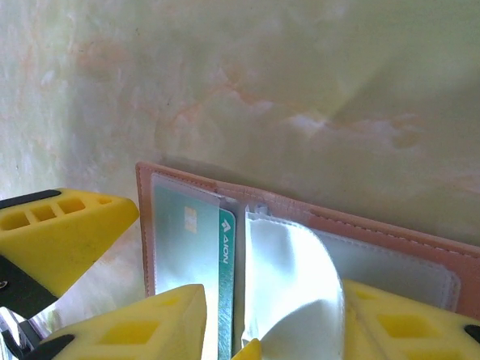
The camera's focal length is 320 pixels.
<question>If this photo were cropped to just its right half, would most of the reddish-brown card holder at <388, 235> survive the crop?</question>
<answer>yes</answer>
<question>Suppose the left side of the image were blacked out. Would the part of the reddish-brown card holder at <388, 235> be hidden?</question>
<answer>no</answer>
